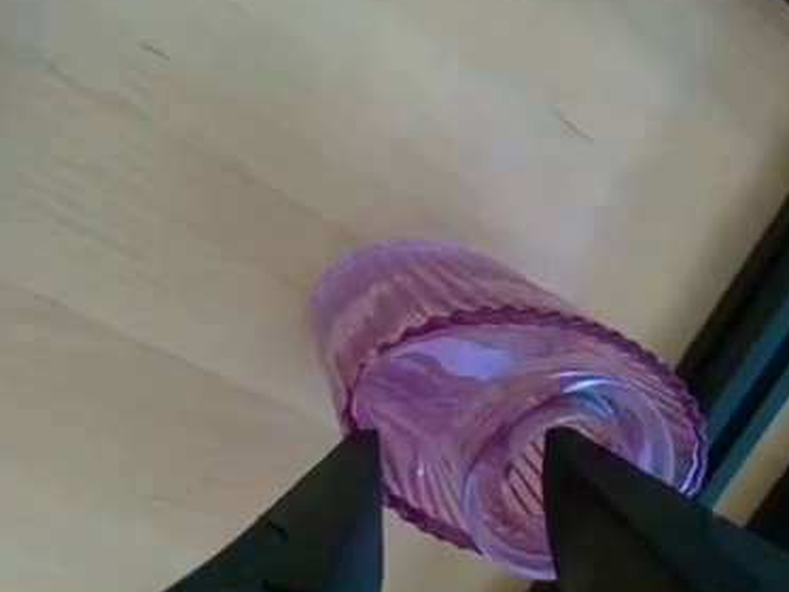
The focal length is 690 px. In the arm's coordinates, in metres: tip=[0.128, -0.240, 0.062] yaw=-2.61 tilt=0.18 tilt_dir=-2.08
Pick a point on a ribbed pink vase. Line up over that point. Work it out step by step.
Ribbed pink vase: at (471, 363)
Where the gripper would land: (455, 468)
Gap right in the picture ~ 0.003 m
Gap up in the picture ~ 0.015 m
Picture right, in the arm's axes = (cos(yaw), sin(yaw)) = (cos(-2.61), sin(-2.61)) = (-0.862, -0.507)
Picture up, in the arm's axes = (-sin(yaw), cos(yaw)) = (0.507, -0.862)
Move = gap right * picture right + gap up * picture up = 0.003 * (-0.862, -0.507) + 0.015 * (0.507, -0.862) = (0.005, -0.014) m
Target = tip + move = (0.128, -0.240) + (0.005, -0.014) = (0.133, -0.254) m
Length of the move = sqrt(0.005**2 + (-0.014)**2) = 0.015 m
Already lined up (within 0.02 m)? 0.015 < 0.02, so yes
